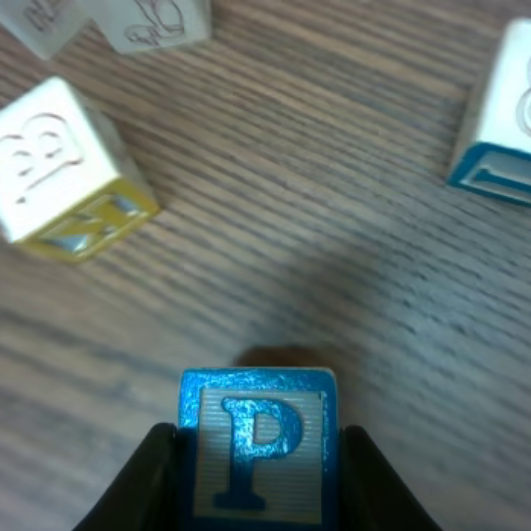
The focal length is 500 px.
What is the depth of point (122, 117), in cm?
14.7
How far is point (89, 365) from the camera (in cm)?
13.6
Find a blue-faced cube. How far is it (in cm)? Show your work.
Pixel: (259, 423)
Endpoints: (186, 453), (337, 453)
Apparent size = 337 - 186 = 151 px
True size ≈ 2.6 cm
Distance = focal length * true size / apparent size = 500 * 2.6 / 151 = 8.6 cm
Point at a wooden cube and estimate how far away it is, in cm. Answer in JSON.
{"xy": [54, 166], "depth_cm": 11.2}
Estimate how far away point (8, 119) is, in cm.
11.5
